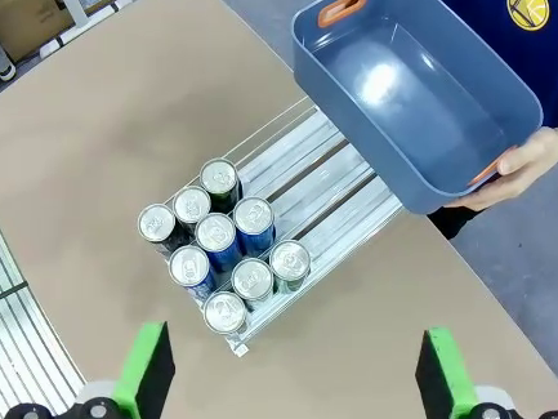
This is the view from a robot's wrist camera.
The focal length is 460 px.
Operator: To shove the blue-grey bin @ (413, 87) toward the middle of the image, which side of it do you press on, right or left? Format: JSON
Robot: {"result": "right"}
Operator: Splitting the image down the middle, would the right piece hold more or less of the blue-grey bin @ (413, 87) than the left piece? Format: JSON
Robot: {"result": "more"}
